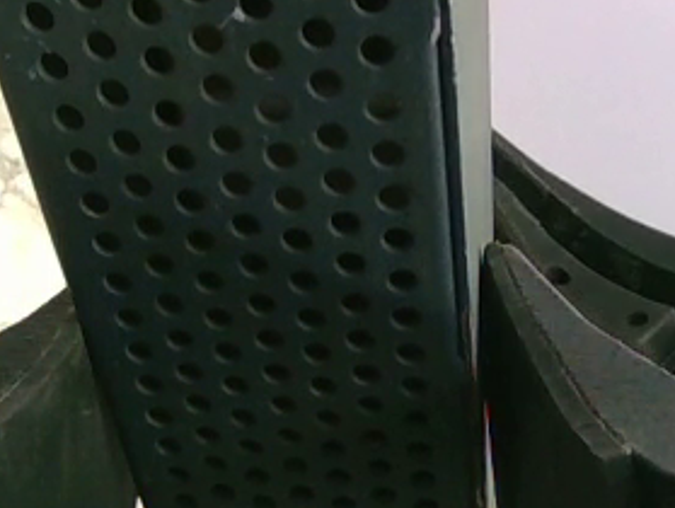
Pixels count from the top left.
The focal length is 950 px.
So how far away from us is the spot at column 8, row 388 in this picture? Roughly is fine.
9 centimetres.

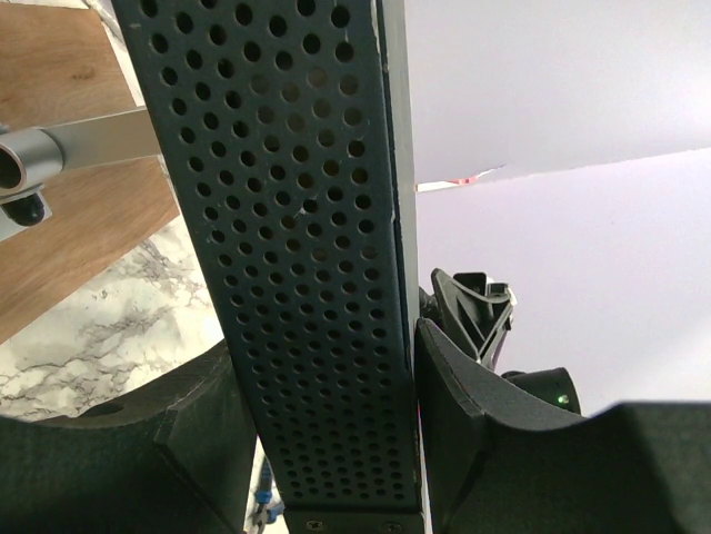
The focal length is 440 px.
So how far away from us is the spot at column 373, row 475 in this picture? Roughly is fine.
12 centimetres.

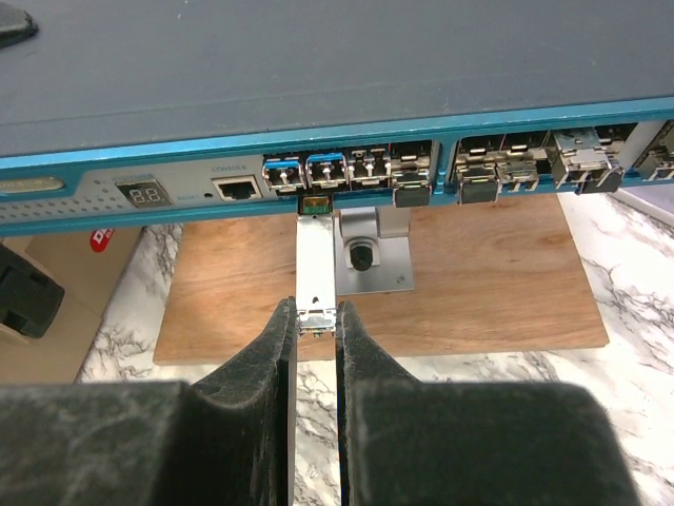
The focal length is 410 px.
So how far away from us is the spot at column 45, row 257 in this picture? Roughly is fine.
37 centimetres.

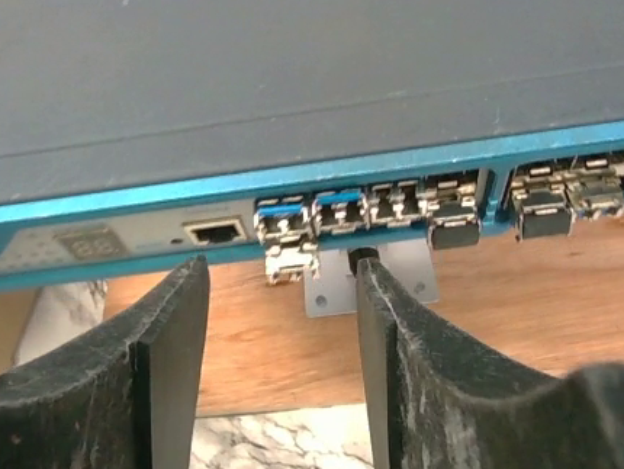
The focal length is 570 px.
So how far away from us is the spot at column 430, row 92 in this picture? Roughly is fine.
14 centimetres.

